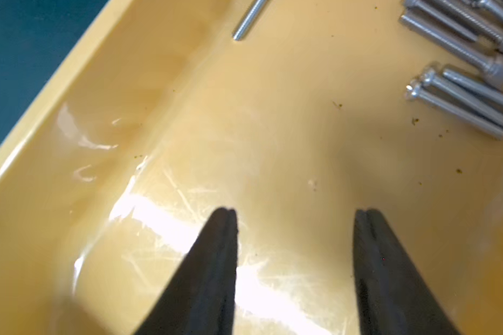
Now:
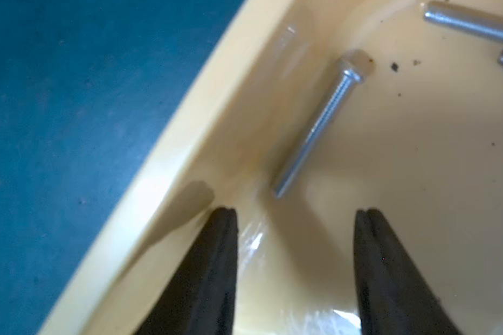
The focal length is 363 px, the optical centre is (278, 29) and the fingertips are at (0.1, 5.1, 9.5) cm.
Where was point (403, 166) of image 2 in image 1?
[320, 22]
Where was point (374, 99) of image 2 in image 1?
out of view
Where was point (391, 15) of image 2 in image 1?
out of view
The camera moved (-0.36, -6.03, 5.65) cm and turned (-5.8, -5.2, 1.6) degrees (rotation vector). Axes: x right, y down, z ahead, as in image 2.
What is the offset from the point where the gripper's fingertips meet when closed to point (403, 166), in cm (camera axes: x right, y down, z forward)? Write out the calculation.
Match in image 1: (320, 22)
Lens distortion: small
Without the rotation = (320, 22) rotated by (5.8, 5.2, -1.6) degrees = (354, -17)
Shift in y = -17 − 166 = -183 px
Pixels from centre = -17 − 29 = -46 px
Depth = (focal length × move down − pixels from centre × move ahead) ÷ shift = (363 × (-6.03) − (-46) × 5.65) ÷ (-183) = (-2188.89 − (-259.9)) ÷ (-183) = -1928.99 ÷ (-183) = 10.5 cm
Right of the camera ≈ 3.6 cm
Down from the camera ≈ 3.7 cm
Offset = (right, down, depth) − fingertips = (3.6, 3.7, 10.5) − (0.1, 5.1, 9.5) = (3.5, -1.4, 1.0) cm
Between the fingers? no
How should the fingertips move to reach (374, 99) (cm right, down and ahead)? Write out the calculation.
Match in image 1: out of view, so can't triangulate
Depth ≈ 11.3 cm
Right of the camera ≈ 3.0 cm
Down from the camera ≈ 2.0 cm
Offset = (right, down, depth) − fingertips = (3.0, 2.0, 11.3) − (0.1, 5.1, 9.5) = (2.9, -3.1, 1.8) cm
Between the fingers? no
